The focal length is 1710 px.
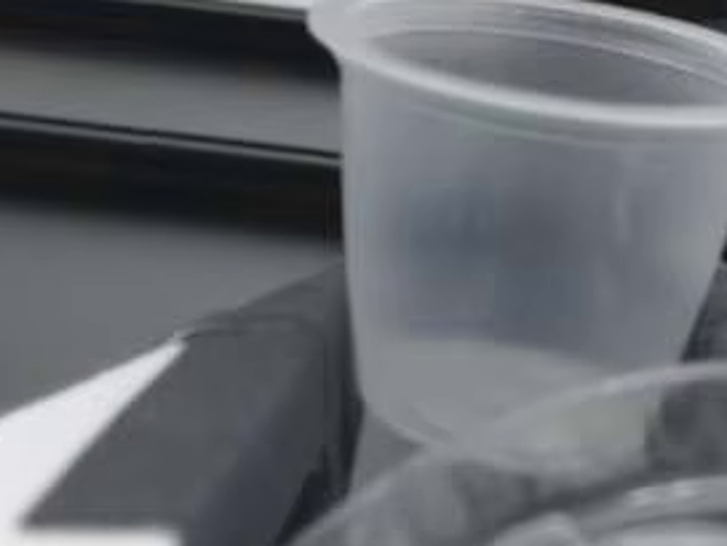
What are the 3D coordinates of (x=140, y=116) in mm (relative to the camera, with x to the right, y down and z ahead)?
(-95, -67, 742)

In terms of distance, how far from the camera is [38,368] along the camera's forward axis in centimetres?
54.7

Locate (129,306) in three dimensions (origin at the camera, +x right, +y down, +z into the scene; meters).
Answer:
(-0.078, 0.011, 0.585)

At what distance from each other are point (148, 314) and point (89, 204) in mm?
91

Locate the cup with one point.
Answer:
(549, 218)

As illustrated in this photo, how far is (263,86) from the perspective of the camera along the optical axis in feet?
2.555

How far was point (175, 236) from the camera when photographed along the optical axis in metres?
0.635

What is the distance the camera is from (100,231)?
0.635 metres

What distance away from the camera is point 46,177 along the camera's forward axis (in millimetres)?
677

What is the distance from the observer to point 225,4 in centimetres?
83.9

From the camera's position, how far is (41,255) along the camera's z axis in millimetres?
618

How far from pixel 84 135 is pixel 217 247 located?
8.8 cm

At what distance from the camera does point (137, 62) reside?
79.8cm
